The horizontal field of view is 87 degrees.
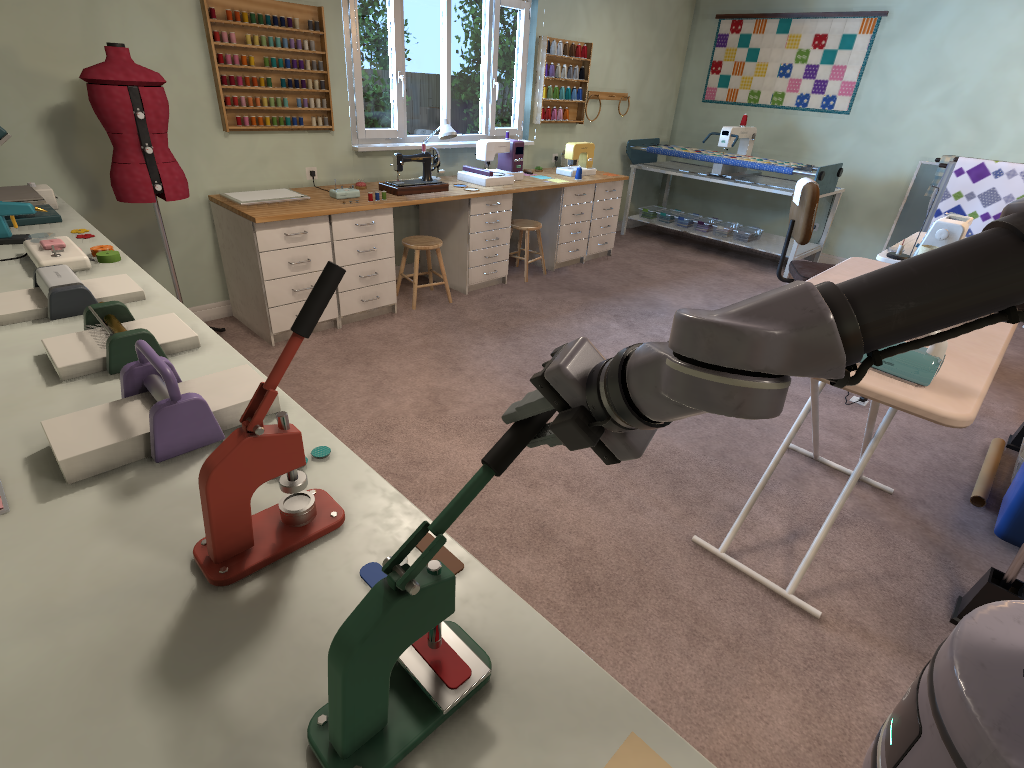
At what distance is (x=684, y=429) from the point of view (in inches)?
109.35

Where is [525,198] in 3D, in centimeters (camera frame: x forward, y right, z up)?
(491.2, 12.3, 168.5)

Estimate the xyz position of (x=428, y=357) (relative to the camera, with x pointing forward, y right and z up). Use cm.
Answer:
(329.5, -50.9, 16.2)

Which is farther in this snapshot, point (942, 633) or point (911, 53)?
point (911, 53)

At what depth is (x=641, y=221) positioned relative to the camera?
20.205 ft

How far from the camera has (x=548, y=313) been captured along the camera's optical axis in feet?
13.28

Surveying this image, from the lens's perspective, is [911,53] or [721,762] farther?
[911,53]

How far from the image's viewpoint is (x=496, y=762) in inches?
22.49

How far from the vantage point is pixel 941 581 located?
199.3 cm

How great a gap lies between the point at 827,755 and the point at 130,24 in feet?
13.60

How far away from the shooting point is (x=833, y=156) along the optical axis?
17.796ft

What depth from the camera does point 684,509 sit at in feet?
7.37

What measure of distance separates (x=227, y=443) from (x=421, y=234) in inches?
156.35

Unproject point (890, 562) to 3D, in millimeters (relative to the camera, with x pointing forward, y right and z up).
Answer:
(2060, 1442, -680)

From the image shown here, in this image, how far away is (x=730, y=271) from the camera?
17.442 feet

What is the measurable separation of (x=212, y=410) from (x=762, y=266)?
5.65 metres

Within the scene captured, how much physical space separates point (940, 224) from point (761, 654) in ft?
9.05

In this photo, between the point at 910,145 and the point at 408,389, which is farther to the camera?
the point at 910,145

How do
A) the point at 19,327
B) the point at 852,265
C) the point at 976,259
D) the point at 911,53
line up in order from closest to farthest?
1. the point at 976,259
2. the point at 19,327
3. the point at 852,265
4. the point at 911,53

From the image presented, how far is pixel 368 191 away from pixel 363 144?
0.47 meters

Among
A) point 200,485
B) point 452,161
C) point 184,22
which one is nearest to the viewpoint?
point 200,485

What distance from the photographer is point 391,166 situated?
406.5 centimetres

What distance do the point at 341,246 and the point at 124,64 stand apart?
127.9 centimetres
